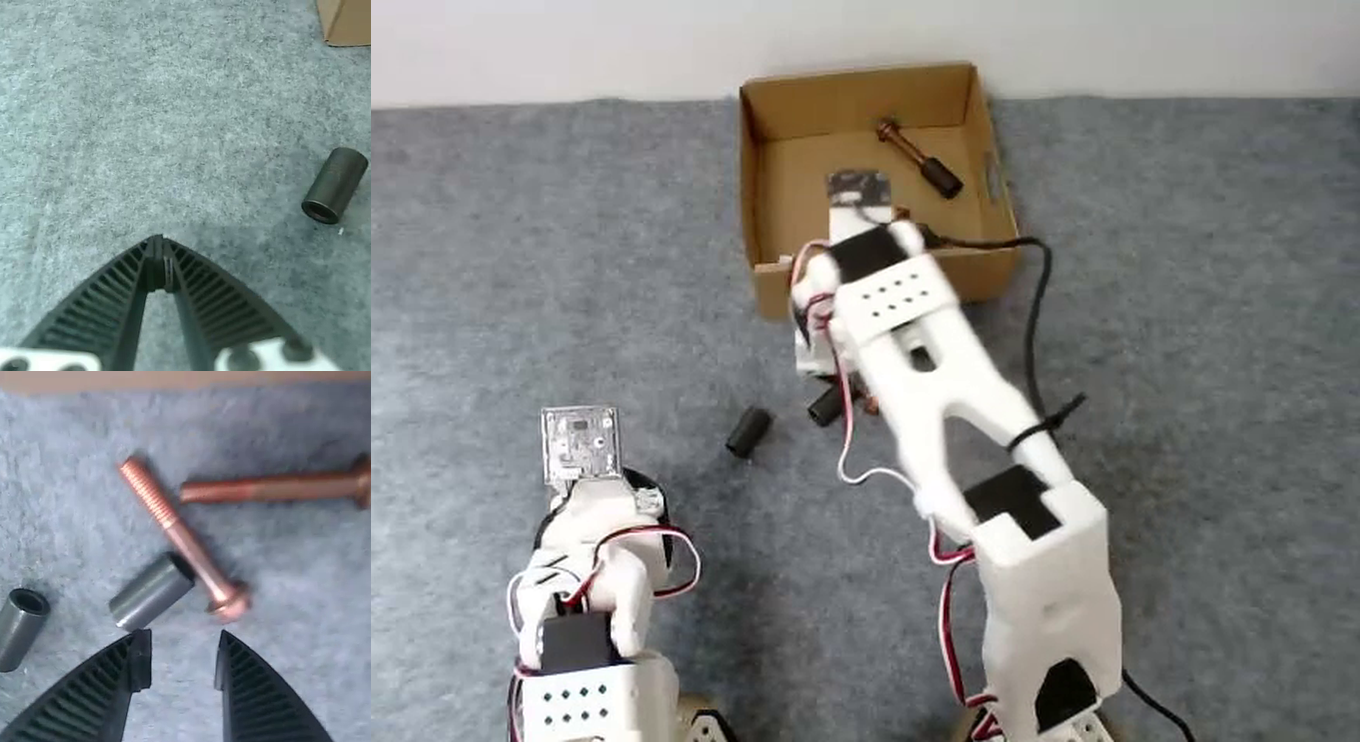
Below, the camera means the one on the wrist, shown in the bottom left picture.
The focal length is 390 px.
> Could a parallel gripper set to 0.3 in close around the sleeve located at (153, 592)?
nope
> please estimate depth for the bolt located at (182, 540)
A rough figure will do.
6 in
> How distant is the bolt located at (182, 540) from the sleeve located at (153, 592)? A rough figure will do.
1 in
